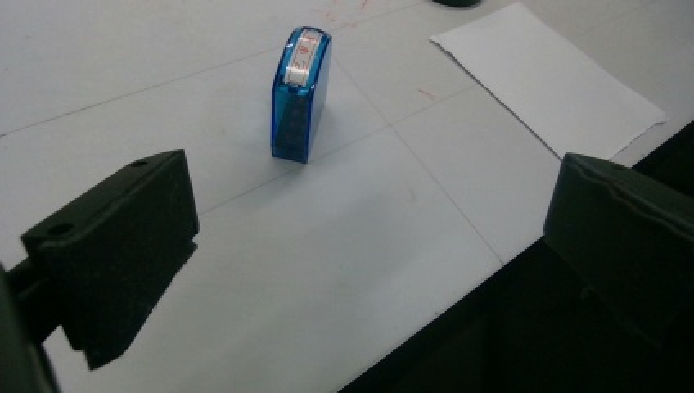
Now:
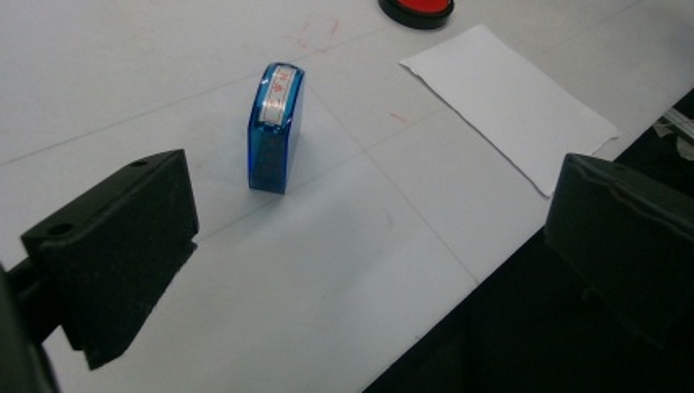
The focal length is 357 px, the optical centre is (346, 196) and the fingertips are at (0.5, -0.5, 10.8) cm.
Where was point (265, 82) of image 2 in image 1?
[291, 46]
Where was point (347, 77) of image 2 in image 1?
[375, 52]
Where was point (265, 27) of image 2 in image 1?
[294, 0]
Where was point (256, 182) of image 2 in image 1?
[279, 150]
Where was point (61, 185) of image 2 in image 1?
[92, 145]
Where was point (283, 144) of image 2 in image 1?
[307, 113]
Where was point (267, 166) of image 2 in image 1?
[290, 134]
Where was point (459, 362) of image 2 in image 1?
[479, 342]
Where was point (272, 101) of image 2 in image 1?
[297, 62]
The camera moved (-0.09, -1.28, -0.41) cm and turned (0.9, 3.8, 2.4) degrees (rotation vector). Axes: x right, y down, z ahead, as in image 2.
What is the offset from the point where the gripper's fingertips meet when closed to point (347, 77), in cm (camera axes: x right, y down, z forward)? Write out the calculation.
Same point in image 1: (375, 52)
Lens distortion: small
Corrected for the turn = (375, 52) rotated by (-0.9, -3.8, -2.4) degrees = (345, 58)
Shift in y = 58 − 77 = -19 px
Pixels from centre = 58 − 196 = -138 px
Depth = (focal length × move down − pixels from centre × move ahead) / shift = (357 × (-1.28) − (-138) × (-0.41)) / (-19) = (-456.96 − 56.58) / (-19) = -513.54 / (-19) = 27.0 cm
Right of the camera = (x − centre x) × depth / focal length = (347 − 346) × 27.0 / 357 = 0.1 cm
Down from the camera = (y − centre y) × depth / focal length = (77 − 196) × 27.0 / 357 = -9.0 cm
From the fingertips = (right, down, depth) − fingertips = (0.1, -9.0, 27.0) − (0.5, -0.5, 10.8) = (-0.4, -8.5, 16.2) cm
Between the fingers? no
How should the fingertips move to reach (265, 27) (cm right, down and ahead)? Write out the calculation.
Same point in image 1: (294, 0)
Lens distortion: small
Corrected for the turn = (294, 0) rotated by (-0.9, -3.8, -2.4) degrees = (262, 8)
Shift in y = 8 − 27 = -19 px
Pixels from centre = 8 − 196 = -188 px
Depth = (focal length × move down − pixels from centre × move ahead) / shift = (357 × (-1.28) − (-188) × (-0.41)) / (-19) = (-456.96 − 77.08) / (-19) = -534.04 / (-19) = 28.1 cm
Right of the camera ≈ -6.4 cm
Down from the camera ≈ -13.5 cm
From the fingertips = (right, down, depth) − fingertips = (-6.4, -13.5, 28.1) − (0.5, -0.5, 10.8) = (-6.9, -13.0, 17.3) cm
Between the fingers? no
